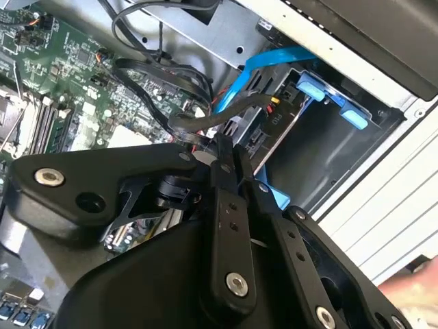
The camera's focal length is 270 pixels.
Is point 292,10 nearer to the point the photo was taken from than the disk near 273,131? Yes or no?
Yes
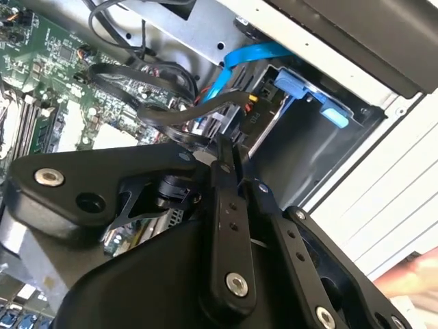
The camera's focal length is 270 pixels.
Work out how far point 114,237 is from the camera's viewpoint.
~39.0 centimeters
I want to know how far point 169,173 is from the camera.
~10.3 centimeters
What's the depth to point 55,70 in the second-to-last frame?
~29.7 centimeters
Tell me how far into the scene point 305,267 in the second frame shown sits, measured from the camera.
~8.0 centimeters
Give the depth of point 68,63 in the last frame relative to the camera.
~28.8 centimeters
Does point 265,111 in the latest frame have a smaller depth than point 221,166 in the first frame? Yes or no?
No
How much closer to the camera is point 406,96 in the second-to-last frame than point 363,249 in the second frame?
25.7 centimeters
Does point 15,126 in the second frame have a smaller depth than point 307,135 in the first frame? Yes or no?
No
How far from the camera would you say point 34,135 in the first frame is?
~32.2 centimeters
